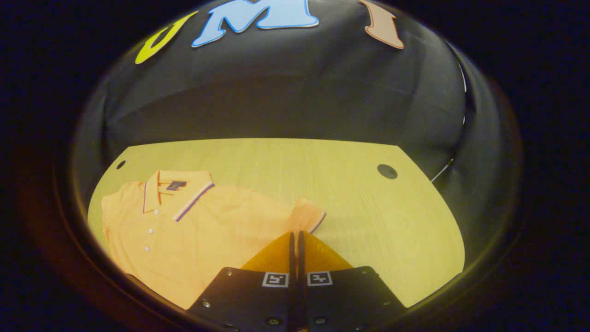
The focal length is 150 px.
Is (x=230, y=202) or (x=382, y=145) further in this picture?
(x=382, y=145)

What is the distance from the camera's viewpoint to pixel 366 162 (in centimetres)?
30.2

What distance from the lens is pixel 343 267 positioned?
7.6 cm

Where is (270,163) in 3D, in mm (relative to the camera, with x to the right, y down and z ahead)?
(-48, -15, 284)

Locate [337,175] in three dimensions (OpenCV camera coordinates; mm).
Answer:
(77, 12, 264)

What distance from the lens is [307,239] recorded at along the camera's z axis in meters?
0.123

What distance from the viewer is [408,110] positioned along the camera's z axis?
31.5 cm

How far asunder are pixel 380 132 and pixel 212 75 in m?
0.495

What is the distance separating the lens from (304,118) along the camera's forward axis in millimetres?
351

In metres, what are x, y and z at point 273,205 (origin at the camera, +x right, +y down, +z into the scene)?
(-0.032, 0.058, 0.207)

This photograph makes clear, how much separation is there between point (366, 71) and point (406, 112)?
19.1 centimetres

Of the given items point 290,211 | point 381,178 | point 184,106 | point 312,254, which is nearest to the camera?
point 312,254

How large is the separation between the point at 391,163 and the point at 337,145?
0.470 feet

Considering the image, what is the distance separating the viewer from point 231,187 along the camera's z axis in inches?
9.09

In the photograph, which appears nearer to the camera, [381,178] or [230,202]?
[230,202]

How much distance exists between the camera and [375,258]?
0.139 m

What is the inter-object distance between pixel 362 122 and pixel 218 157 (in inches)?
14.92

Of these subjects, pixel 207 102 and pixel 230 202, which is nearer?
pixel 230 202

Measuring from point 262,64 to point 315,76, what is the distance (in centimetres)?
12.7

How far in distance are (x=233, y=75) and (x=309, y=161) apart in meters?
0.296

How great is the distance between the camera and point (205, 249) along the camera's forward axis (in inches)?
5.35

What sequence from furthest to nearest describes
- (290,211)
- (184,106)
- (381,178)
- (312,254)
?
(184,106) > (381,178) > (290,211) > (312,254)

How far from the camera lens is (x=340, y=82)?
0.288m
